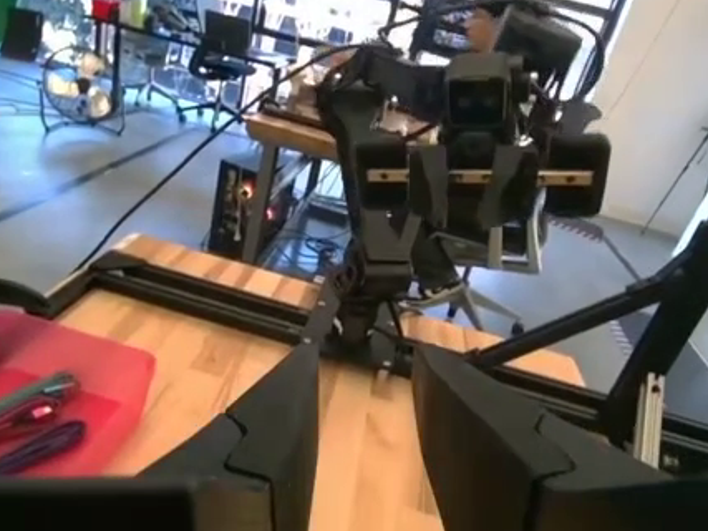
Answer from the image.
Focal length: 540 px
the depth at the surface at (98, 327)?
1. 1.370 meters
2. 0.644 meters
2
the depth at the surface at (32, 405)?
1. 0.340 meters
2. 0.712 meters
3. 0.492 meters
3
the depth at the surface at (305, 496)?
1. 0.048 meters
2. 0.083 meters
2
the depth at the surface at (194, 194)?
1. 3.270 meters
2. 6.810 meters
1
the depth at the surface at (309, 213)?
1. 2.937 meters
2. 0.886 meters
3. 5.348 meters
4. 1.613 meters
1
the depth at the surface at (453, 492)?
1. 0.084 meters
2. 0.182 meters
1
